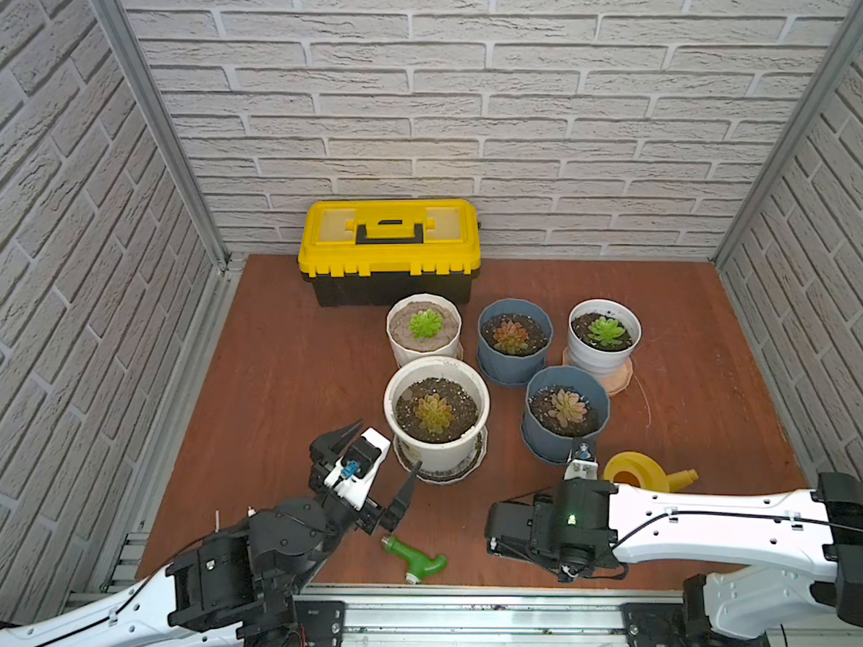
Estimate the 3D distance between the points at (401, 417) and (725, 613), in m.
0.50
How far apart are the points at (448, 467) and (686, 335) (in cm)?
58.1
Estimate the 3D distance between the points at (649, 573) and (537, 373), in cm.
34.9
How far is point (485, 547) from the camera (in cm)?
59.3
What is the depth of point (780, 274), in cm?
105.3
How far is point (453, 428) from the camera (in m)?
0.86
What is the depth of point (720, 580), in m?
0.63
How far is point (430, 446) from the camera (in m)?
0.78
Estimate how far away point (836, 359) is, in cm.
90.1
